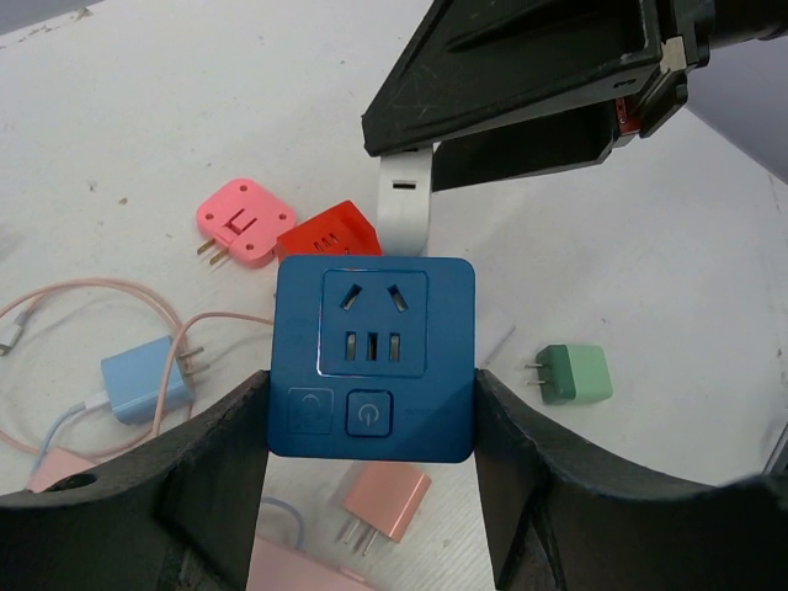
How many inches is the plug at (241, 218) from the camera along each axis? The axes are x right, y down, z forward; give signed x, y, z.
(-4.7, -2.4, 14.2)
